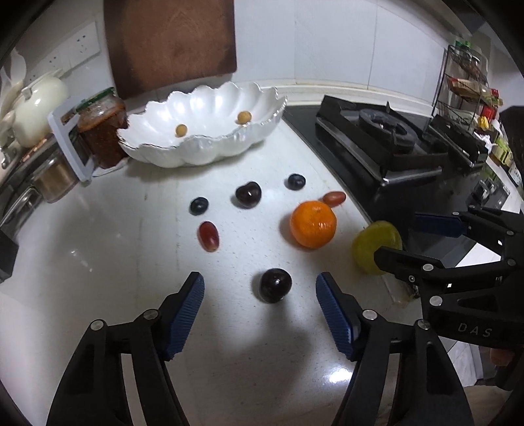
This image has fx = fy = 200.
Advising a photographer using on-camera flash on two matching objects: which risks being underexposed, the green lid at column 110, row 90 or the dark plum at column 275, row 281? The green lid
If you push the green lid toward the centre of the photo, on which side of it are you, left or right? Left
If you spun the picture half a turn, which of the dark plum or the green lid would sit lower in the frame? The green lid
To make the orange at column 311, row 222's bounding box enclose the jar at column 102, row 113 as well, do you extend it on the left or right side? Left
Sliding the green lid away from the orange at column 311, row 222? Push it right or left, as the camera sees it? Left
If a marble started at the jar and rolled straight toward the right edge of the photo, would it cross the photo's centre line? Yes
